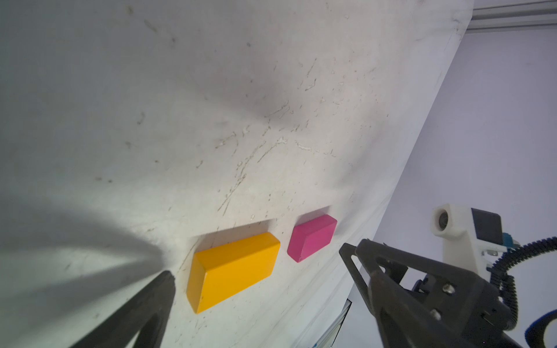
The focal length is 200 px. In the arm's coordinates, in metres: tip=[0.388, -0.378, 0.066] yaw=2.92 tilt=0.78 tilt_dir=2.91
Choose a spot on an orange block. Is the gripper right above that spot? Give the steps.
Orange block: at (229, 267)
Going straight down, the gripper lands at: (225, 233)
Gap right in the image ≈ -0.008 m (as if seen from straight overhead; perspective puts the point's pixel right of the landing spot)
Gap up in the image ≈ -0.009 m
Image right, in the arm's axes = (cos(yaw), sin(yaw)) = (cos(2.92), sin(2.92)) = (-0.976, 0.220)
Image up, in the arm's axes = (-sin(yaw), cos(yaw)) = (-0.220, -0.976)
Move = gap right × image right + gap up × image up = -0.008 × (-0.976, 0.220) + (-0.009) × (-0.220, -0.976) = (0.010, 0.007) m
Target = tip + move = (0.388, -0.378) + (0.010, 0.007) = (0.398, -0.371) m
Length of the move = √(0.010² + 0.007²) = 0.012 m
Lined up (within 0.02 m)? 0.012 < 0.02, so yes
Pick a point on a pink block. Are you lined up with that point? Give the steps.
Pink block: at (312, 235)
Going straight down, the gripper lands at: (225, 233)
Gap right in the image ≈ 0.076 m
Gap up in the image ≈ -0.043 m
Image right, in the arm's axes = (cos(yaw), sin(yaw)) = (cos(2.92), sin(2.92)) = (-0.976, 0.220)
Image up, in the arm's axes = (-sin(yaw), cos(yaw)) = (-0.220, -0.976)
Move = gap right × image right + gap up × image up = 0.076 × (-0.976, 0.220) + (-0.043) × (-0.220, -0.976) = (-0.065, 0.059) m
Target = tip + move = (0.388, -0.378) + (-0.065, 0.059) = (0.323, -0.319) m
Length of the move = √((-0.065)² + 0.059²) = 0.088 m
Lined up (within 0.02 m)? 0.088 ≥ 0.02, so no
